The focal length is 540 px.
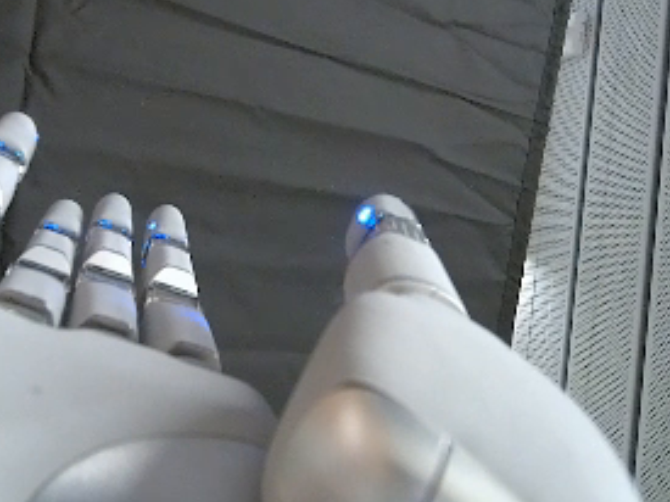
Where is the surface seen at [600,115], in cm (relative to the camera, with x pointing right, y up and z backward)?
(70.4, 35.8, -168.6)

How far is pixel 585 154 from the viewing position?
171.3 centimetres

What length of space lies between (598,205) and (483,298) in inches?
35.92

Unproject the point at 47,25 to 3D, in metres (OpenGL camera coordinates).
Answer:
(-0.315, 0.230, -0.523)

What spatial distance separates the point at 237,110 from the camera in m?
0.666

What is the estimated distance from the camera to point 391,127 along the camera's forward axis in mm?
796

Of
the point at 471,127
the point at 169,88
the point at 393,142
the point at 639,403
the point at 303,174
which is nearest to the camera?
the point at 169,88

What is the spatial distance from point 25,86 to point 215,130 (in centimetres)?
22.9

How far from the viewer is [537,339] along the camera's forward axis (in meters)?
1.805

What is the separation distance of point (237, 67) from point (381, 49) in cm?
22.2

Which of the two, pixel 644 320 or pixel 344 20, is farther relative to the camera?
pixel 644 320

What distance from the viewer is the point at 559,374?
173.5cm

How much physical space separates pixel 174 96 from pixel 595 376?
4.638 ft

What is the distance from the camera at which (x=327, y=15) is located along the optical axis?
2.372ft

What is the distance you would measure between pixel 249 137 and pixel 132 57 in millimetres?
174

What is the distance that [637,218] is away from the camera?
1.596 m

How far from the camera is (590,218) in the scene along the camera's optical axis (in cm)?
169.3

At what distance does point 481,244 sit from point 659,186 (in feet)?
2.866

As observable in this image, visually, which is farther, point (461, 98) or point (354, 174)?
point (461, 98)

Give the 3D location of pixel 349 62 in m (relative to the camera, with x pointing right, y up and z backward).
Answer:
(0.015, 0.242, -0.749)

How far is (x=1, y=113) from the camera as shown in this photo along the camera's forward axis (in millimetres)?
504

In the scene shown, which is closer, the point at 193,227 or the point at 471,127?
the point at 193,227

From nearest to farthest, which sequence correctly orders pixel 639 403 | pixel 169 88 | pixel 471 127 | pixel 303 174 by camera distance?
pixel 169 88 → pixel 303 174 → pixel 471 127 → pixel 639 403
